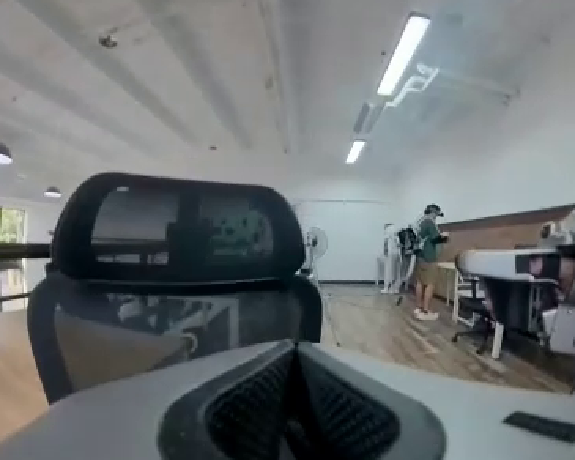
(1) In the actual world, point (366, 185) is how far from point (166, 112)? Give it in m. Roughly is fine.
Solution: 5.1 meters.
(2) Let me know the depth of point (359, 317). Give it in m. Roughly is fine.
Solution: 3.4 meters.
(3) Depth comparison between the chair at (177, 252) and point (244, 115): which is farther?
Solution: Point (244, 115).
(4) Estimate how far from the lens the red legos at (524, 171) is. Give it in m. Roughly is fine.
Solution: Not found.
